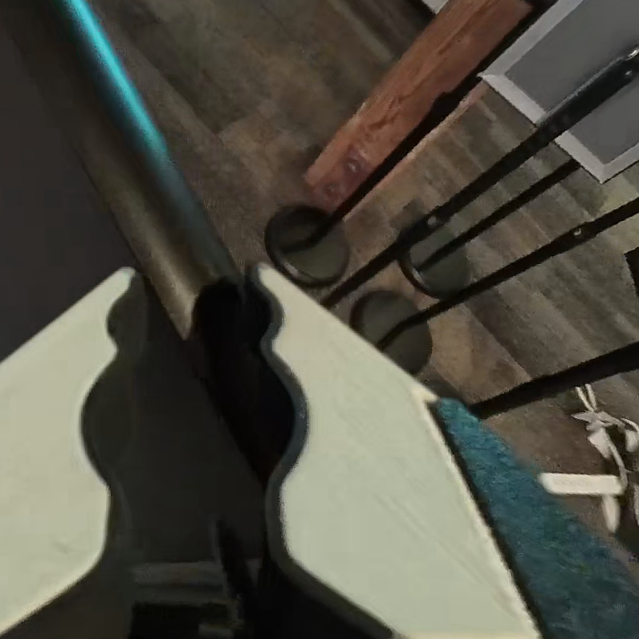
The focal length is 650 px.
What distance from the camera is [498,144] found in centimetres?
237.6

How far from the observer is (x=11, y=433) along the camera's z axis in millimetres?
81

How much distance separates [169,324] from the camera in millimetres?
151

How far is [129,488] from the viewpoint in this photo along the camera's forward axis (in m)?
0.22

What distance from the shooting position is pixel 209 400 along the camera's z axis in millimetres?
154

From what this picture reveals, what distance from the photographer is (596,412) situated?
6.604 ft

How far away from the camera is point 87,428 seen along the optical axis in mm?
85
